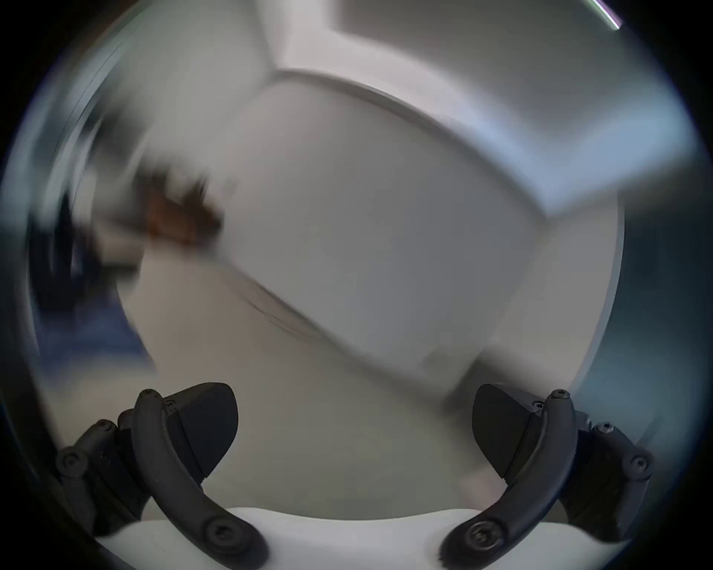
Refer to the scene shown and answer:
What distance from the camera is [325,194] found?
1.475 meters

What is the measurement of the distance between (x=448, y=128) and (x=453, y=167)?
354mm

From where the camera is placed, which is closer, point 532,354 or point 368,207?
point 532,354

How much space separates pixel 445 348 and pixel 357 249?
954 millimetres

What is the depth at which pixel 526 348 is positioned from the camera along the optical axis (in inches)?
37.42

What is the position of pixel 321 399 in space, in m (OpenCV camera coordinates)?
(-0.134, 0.429, 0.712)

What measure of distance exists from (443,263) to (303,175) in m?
1.260

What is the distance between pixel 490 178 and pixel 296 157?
1.631 metres

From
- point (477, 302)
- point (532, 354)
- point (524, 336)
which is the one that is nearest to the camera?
point (532, 354)

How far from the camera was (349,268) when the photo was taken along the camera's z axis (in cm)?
146.1

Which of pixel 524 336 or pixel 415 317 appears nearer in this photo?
pixel 524 336

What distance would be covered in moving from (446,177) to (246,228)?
5.374 feet

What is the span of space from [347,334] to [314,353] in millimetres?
438

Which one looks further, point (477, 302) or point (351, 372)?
point (477, 302)

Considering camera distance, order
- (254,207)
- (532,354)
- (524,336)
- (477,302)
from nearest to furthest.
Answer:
1. (532,354)
2. (524,336)
3. (477,302)
4. (254,207)

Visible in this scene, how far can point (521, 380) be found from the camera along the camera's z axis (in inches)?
33.17

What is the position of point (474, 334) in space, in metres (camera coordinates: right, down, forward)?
(0.878, 0.363, 1.385)

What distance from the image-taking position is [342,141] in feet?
4.826

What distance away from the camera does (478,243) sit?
4.569 ft

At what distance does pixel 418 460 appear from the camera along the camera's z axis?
0.567 m

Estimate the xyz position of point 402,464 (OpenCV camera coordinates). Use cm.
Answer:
(15.3, 59.5, 52.3)

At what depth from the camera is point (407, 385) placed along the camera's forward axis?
125.9 cm

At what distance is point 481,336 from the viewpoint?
1379mm
